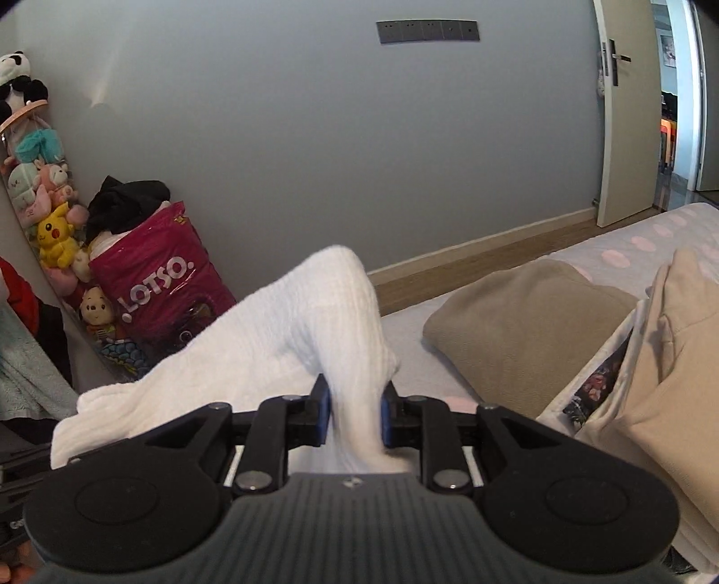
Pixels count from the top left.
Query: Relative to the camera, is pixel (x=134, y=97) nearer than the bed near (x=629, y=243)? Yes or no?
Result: no
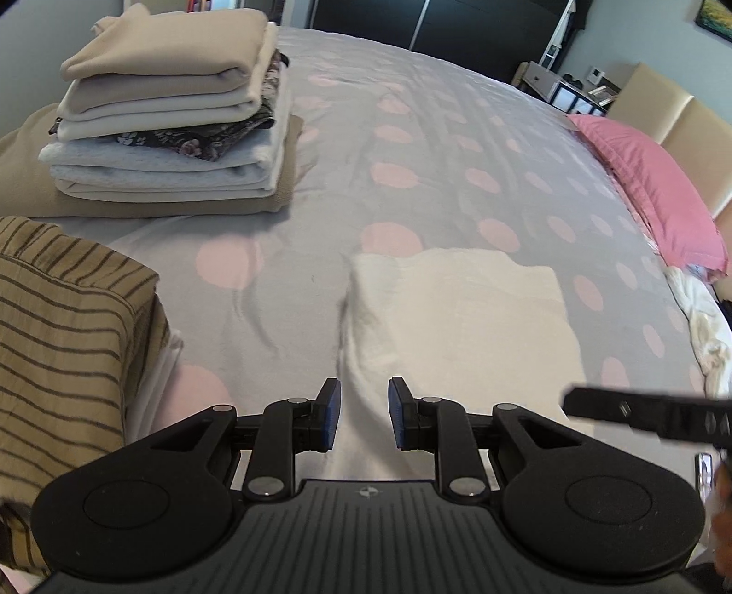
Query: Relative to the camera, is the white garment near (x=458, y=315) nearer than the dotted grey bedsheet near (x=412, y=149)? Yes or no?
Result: yes
